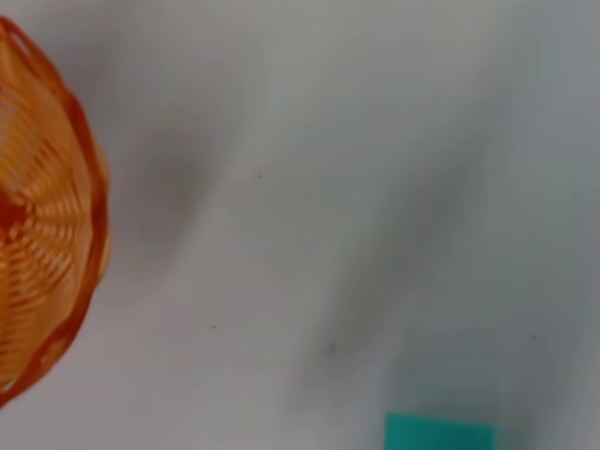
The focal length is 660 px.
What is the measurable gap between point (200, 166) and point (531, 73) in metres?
0.161

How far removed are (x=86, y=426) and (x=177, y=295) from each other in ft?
0.249

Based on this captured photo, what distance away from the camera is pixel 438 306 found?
0.302 meters

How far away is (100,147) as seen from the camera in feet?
1.099

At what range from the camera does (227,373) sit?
312 mm

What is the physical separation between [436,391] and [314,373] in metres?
0.054

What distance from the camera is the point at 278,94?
32.6cm

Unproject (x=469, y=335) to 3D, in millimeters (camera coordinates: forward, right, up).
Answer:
(299, 75, -49)

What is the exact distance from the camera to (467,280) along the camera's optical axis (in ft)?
0.990

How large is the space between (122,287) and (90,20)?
5.66 inches

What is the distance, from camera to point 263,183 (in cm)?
32.1

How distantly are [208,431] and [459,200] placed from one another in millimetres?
157

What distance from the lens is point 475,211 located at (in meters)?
0.305

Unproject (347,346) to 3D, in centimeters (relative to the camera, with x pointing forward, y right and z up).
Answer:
(30.6, 2.2, -5.5)

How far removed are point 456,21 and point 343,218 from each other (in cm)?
10.8

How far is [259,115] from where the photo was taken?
0.326 meters

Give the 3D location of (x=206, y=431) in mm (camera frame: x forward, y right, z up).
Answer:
(311, -43, -95)

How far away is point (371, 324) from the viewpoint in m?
0.306
